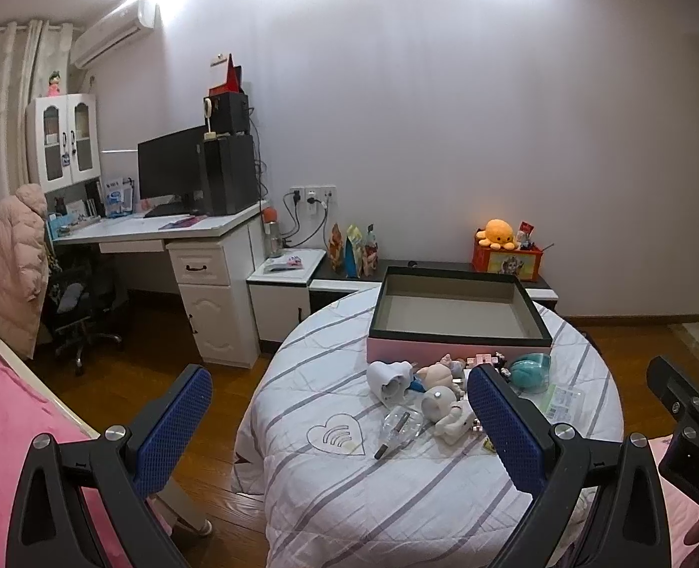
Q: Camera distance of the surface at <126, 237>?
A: 118.7 cm
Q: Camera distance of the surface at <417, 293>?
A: 62.4 cm
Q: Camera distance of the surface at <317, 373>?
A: 42.1 cm
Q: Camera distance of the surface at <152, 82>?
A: 133.1 cm
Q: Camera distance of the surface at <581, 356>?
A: 40.3 cm
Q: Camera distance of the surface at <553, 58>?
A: 100.4 cm
